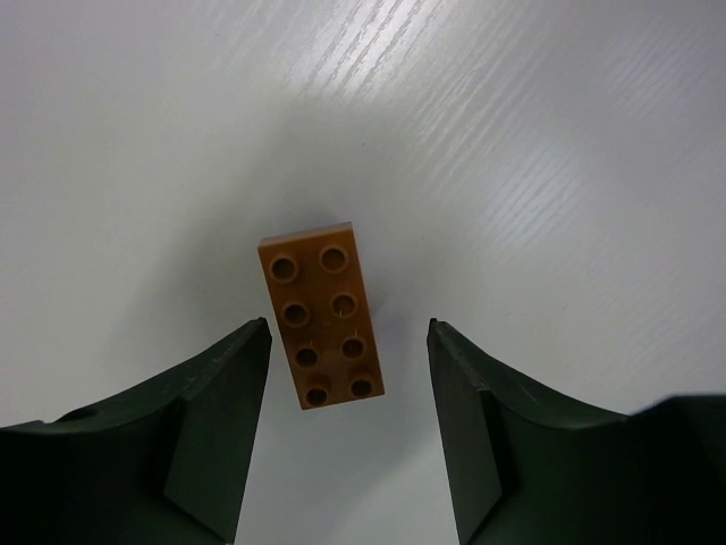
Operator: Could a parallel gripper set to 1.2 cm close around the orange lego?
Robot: Nope
